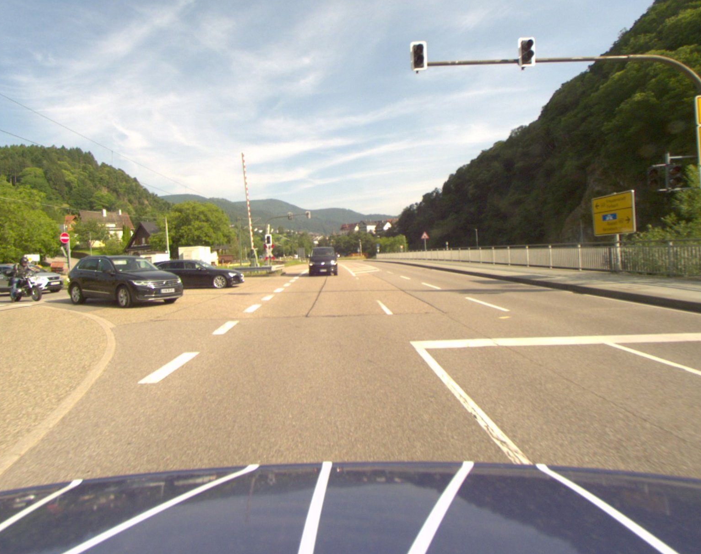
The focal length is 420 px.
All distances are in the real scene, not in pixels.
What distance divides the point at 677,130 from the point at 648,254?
268 ft

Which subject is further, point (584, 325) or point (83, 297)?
point (83, 297)

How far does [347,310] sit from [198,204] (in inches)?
2481

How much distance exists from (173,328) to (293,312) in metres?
3.22

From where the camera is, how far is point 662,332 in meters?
8.68

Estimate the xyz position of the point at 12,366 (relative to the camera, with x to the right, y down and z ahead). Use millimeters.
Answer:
(-5309, 1402, 6300)

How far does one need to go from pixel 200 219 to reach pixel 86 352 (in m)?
68.4

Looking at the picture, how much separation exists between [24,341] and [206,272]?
11059mm

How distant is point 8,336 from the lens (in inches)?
342

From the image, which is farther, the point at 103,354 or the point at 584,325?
the point at 584,325

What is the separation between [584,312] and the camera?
1126cm

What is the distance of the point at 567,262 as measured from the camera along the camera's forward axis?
64.0 feet

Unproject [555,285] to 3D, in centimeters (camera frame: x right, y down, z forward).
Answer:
(786, 28, 1670)

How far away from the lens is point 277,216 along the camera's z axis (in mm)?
46131

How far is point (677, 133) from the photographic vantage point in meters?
76.0

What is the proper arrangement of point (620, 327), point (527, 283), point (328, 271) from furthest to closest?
point (328, 271) → point (527, 283) → point (620, 327)

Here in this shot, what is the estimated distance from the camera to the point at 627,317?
1042cm

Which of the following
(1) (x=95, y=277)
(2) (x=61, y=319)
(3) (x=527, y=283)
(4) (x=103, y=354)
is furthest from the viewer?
(3) (x=527, y=283)

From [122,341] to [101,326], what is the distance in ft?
8.15

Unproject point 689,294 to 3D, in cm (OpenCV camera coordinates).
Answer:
(922, 45, 1203)

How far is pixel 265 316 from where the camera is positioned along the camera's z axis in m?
11.0

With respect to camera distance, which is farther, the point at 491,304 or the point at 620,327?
the point at 491,304

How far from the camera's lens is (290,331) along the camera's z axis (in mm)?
8882
